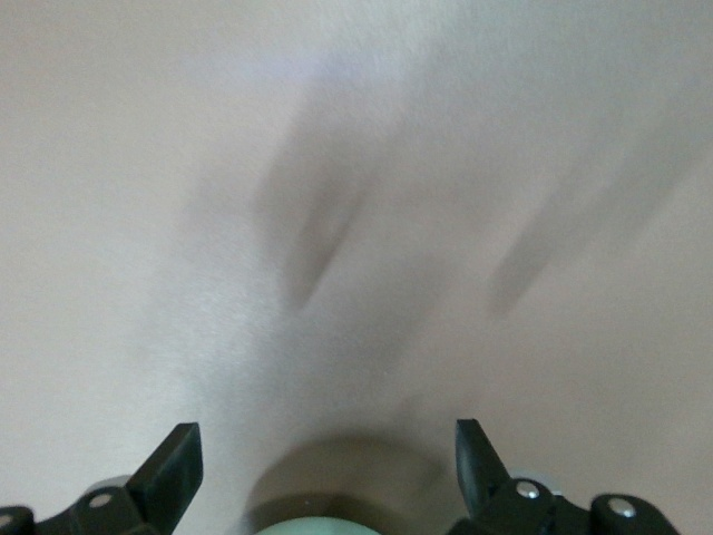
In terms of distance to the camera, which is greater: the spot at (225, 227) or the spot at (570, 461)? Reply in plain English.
The spot at (570, 461), I'd say.
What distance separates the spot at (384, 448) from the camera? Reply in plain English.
Looks like 23.1 centimetres.
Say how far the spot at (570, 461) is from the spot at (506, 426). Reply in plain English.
Around 4.4 centimetres, point to point.
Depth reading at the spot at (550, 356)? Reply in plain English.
20.8 centimetres, roughly.
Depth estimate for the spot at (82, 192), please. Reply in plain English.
18.7 centimetres from the camera.
